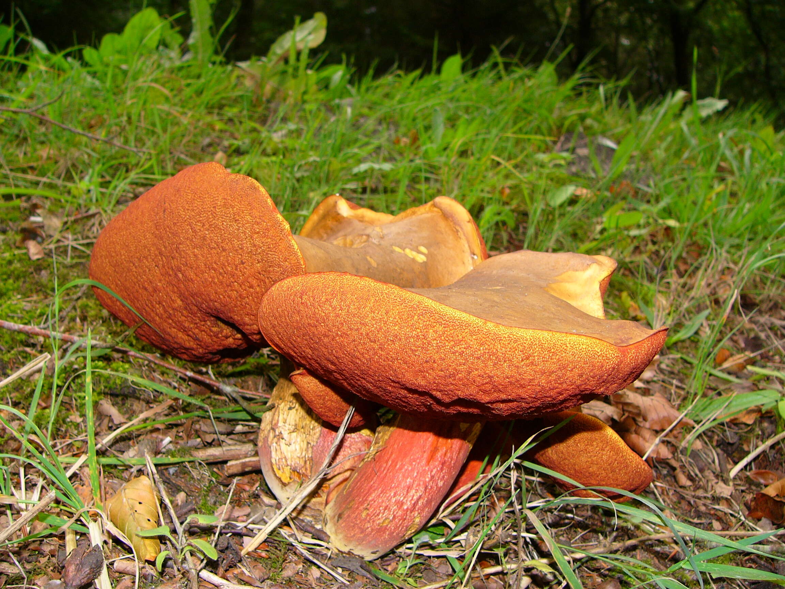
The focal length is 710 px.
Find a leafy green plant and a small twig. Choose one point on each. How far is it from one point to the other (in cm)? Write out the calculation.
Leafy green plant: at (135, 42), depth ~ 61.9 cm
Small twig: at (303, 489), depth ~ 34.1 cm
Offset in the image plane ~ 36.0 cm
Depth offset = 61.9 - 34.1 = 27.8 cm
Straight-line distance = sqrt(offset in the image plane**2 + depth offset**2) = sqrt(36.0**2 + 27.8**2) = 45.5 cm
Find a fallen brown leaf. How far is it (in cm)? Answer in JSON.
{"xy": [137, 515], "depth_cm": 31.7}
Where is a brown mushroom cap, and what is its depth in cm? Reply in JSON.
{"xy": [457, 342], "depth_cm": 24.3}
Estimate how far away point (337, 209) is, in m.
0.39
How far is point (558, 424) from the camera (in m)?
0.32
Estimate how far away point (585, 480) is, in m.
0.34
